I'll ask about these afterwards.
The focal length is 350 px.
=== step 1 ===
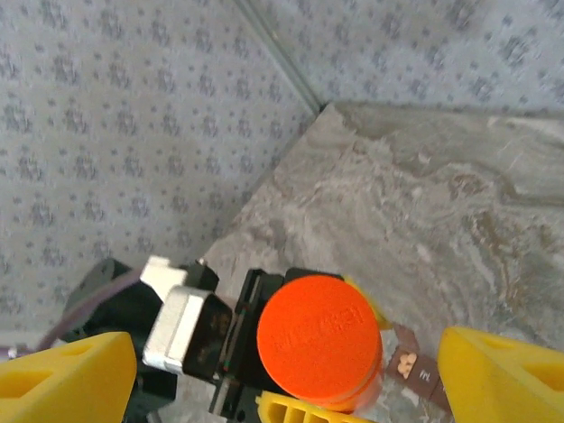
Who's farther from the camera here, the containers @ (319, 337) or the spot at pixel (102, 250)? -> spot at pixel (102, 250)
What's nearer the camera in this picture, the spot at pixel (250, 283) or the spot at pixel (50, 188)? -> spot at pixel (250, 283)
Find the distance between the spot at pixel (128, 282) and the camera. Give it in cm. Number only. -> 21.1
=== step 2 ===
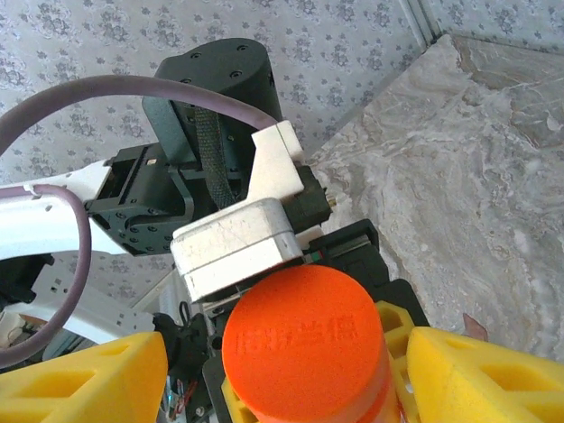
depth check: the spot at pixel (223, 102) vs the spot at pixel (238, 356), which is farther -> spot at pixel (223, 102)
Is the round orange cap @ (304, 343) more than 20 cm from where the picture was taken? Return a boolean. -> false
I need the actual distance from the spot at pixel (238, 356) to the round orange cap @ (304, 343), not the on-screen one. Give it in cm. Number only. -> 2.0
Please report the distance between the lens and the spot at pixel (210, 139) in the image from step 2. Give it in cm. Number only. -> 17.0
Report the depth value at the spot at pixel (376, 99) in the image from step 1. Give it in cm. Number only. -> 74.5
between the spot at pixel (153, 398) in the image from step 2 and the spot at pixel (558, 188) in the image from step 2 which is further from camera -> spot at pixel (558, 188) in the image from step 2
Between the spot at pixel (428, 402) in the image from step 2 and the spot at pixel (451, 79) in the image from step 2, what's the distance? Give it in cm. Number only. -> 67.8
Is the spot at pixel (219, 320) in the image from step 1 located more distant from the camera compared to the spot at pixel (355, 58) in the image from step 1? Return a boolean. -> false
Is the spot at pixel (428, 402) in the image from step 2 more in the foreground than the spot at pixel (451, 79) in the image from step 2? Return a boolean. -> true
